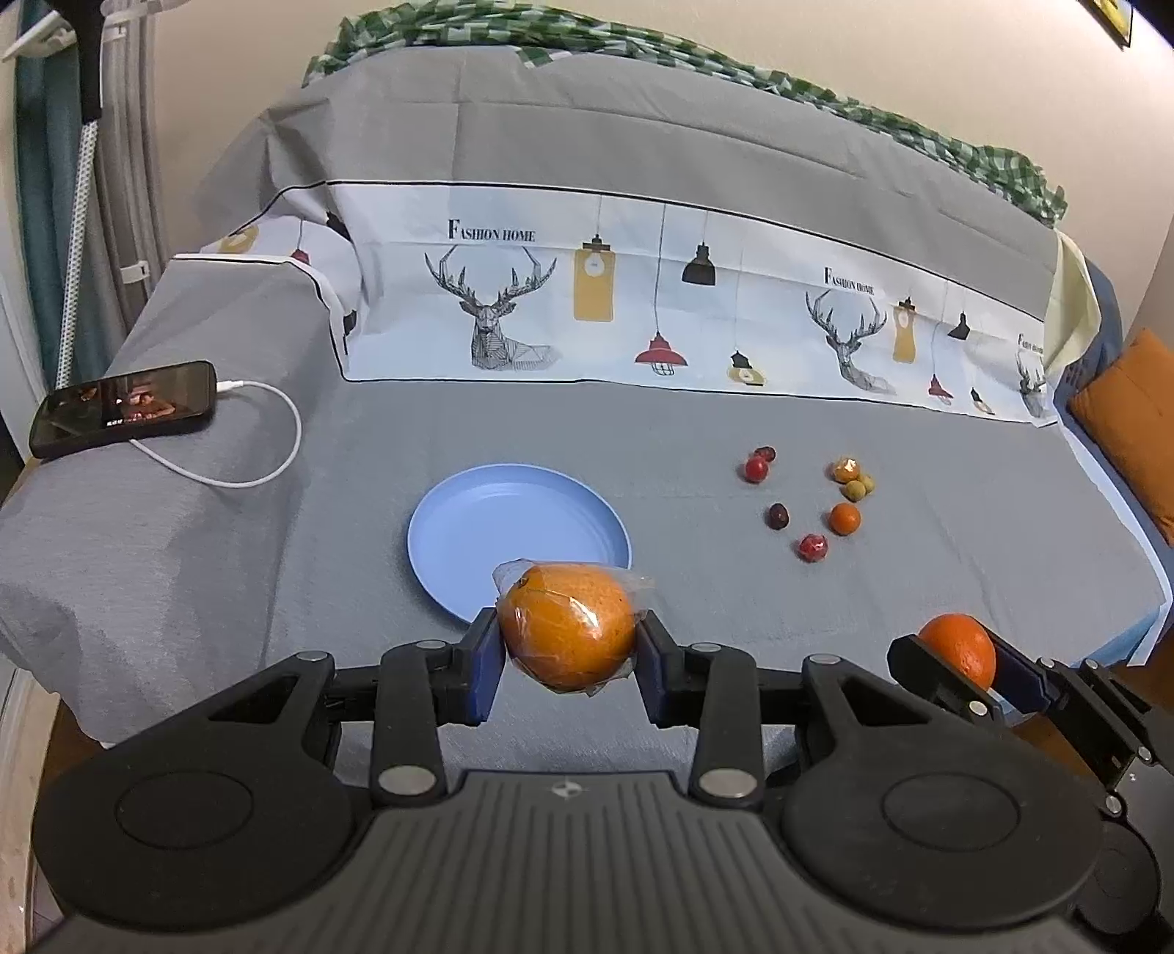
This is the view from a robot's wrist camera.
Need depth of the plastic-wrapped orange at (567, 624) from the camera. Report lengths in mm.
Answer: 122 millimeters
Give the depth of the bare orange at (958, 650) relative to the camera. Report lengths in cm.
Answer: 15.9 centimeters
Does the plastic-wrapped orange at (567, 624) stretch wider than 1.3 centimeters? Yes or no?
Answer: Yes
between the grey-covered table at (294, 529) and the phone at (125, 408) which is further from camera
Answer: The grey-covered table
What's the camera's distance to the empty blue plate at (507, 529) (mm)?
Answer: 518 millimeters
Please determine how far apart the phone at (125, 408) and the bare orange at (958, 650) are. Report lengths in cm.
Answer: 51.5 centimeters
